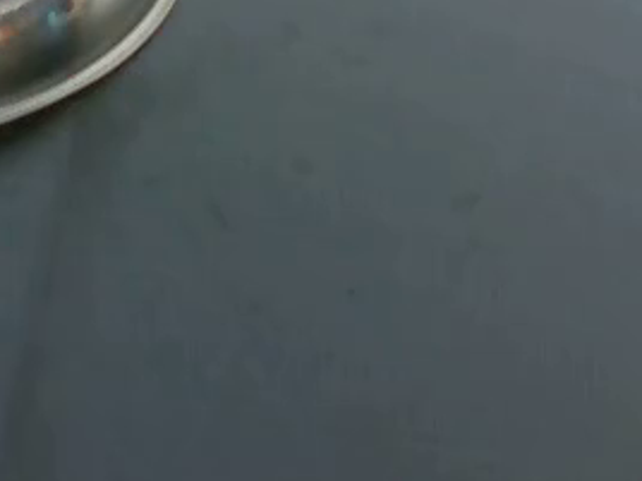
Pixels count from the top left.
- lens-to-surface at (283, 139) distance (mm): 364
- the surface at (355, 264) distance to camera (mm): 339
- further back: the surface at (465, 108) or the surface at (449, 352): surface at (465, 108)
